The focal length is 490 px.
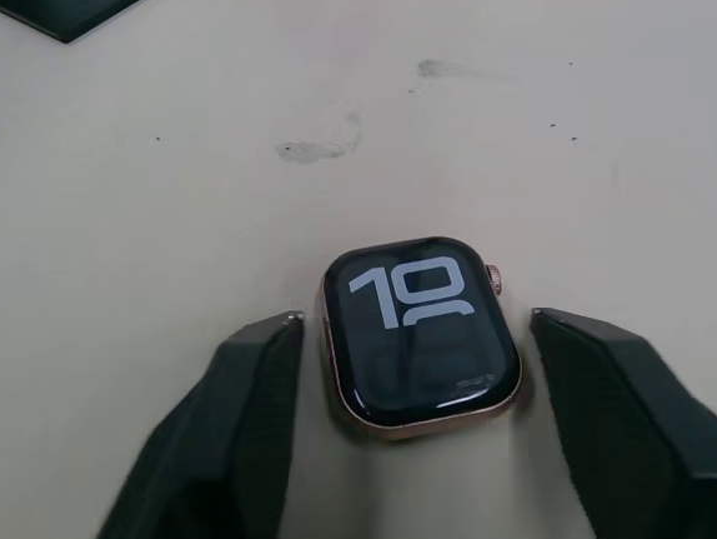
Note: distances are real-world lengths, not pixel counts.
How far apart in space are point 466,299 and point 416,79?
0.279ft

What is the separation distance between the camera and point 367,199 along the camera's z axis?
125 mm

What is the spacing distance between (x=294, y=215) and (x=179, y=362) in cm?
4.4

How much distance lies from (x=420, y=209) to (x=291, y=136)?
0.044 m

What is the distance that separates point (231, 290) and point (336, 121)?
6.2 centimetres

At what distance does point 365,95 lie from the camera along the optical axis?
148 millimetres

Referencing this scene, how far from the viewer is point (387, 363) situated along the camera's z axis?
90 mm

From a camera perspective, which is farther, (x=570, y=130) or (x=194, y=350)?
(x=570, y=130)

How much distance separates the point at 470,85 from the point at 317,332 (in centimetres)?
9.3

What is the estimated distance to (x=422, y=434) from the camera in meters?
0.089

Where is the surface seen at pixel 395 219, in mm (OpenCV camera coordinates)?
(9, -12, 120)

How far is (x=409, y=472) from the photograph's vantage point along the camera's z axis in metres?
0.087

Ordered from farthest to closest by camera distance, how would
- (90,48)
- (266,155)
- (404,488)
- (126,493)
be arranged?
(90,48)
(266,155)
(404,488)
(126,493)

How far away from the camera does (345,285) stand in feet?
0.327

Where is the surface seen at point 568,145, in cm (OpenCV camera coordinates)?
(5.7, -3.4, 13.3)

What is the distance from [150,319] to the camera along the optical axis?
0.345ft

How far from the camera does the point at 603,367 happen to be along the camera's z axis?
79 millimetres

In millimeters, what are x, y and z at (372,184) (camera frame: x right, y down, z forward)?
(4, -22, 128)

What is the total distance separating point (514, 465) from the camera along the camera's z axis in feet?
0.283

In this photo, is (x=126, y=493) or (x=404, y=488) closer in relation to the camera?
(x=126, y=493)

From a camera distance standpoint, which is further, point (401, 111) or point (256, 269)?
point (401, 111)

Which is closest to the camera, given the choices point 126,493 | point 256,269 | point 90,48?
point 126,493
